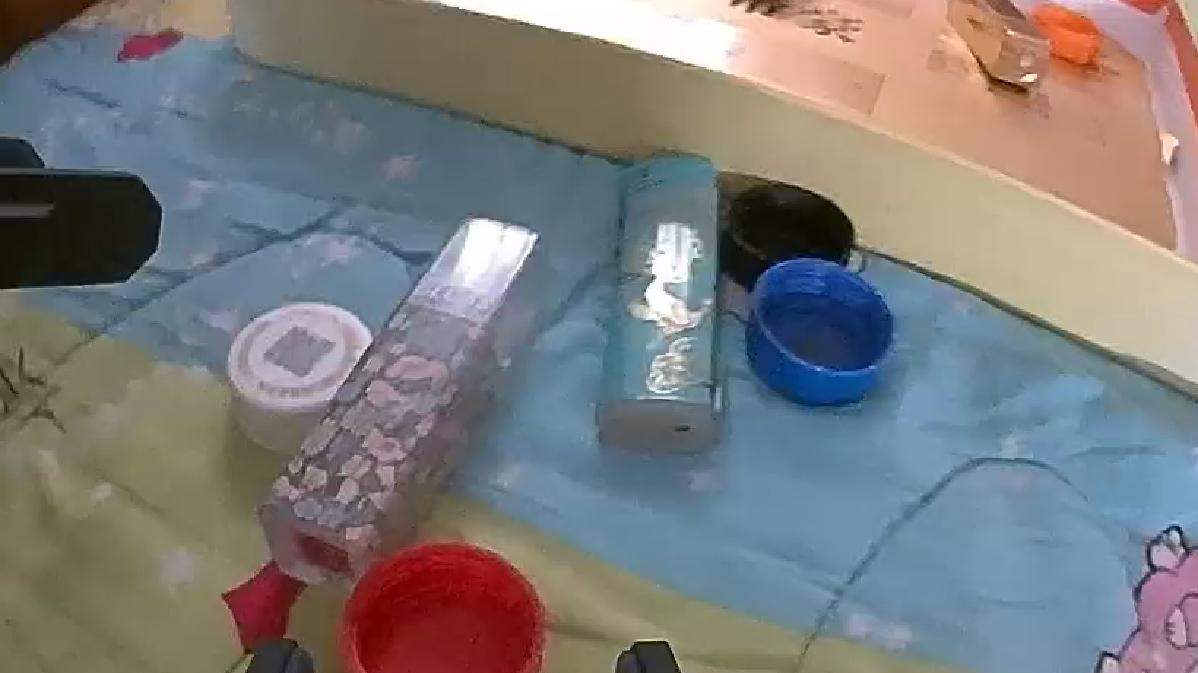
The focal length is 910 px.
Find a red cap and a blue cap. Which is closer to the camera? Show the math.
Red cap: at (443, 632), depth ≈ 14.0 cm
Blue cap: at (817, 323), depth ≈ 17.7 cm
Depths: 14.0 < 17.7
Answer: red cap
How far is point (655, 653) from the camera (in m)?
0.11
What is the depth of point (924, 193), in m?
0.18
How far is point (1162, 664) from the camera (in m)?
0.13
